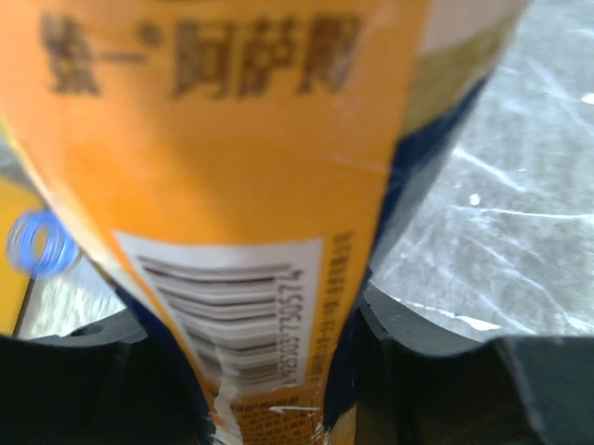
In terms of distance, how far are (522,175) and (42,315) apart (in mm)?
452

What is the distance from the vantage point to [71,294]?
36.0cm

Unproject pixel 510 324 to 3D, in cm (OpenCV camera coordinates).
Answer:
(14.1, 6.6, 23.7)

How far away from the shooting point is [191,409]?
9.0cm

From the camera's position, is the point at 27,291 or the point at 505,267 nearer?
the point at 505,267

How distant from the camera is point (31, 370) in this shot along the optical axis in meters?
0.043

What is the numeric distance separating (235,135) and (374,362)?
0.055 metres

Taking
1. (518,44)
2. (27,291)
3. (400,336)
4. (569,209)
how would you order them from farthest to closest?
(27,291) → (518,44) → (569,209) → (400,336)

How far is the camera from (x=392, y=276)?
268 millimetres

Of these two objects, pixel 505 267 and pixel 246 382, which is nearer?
pixel 246 382

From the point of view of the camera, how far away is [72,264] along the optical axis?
0.178 m

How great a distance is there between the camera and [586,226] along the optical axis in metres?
0.237

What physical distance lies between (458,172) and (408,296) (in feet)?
0.327

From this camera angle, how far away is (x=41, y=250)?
0.561 feet

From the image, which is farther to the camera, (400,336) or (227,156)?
(400,336)

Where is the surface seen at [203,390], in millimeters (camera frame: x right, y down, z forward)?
(-20, 36, 79)

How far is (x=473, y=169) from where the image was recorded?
268 millimetres

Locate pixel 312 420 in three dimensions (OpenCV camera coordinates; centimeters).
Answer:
(0.4, 4.8, 8.9)

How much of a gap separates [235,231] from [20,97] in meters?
0.028

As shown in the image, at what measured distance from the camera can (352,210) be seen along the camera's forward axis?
0.050 m

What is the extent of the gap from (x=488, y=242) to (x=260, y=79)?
0.257m

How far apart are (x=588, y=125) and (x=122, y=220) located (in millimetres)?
313

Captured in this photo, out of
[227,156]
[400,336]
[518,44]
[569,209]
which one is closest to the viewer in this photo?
[227,156]
